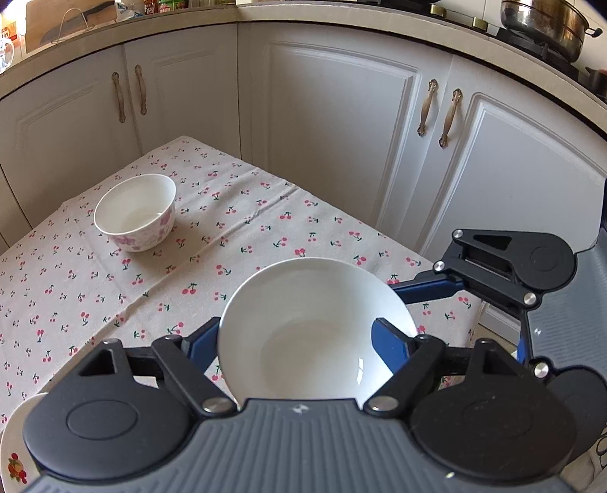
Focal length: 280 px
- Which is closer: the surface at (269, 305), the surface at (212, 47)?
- the surface at (269, 305)
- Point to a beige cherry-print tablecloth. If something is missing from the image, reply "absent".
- (76, 288)
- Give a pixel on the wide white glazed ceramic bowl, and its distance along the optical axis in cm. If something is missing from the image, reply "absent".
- (315, 303), 18 centimeters
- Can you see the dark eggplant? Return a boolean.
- false
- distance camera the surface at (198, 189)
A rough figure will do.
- around 38 centimeters
